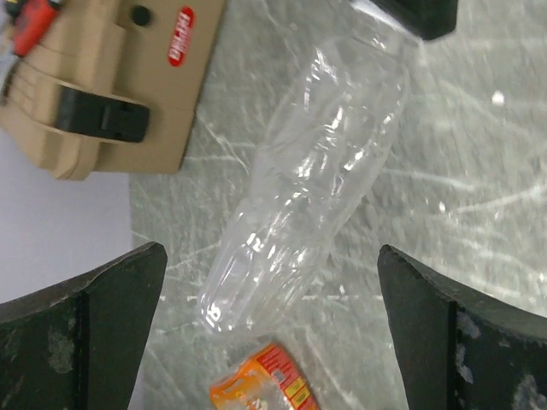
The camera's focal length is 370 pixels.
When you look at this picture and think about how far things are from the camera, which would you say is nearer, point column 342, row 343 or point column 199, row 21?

That's point column 342, row 343.

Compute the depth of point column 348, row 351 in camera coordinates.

I'd say 406 mm.

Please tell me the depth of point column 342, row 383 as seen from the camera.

It's about 411 mm away.

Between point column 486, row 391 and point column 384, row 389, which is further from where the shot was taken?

Point column 384, row 389.

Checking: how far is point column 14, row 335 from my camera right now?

Depth: 69 mm.

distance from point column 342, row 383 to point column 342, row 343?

Best guess: 46 mm.

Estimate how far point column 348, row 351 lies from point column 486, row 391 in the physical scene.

It comes to 366 mm.

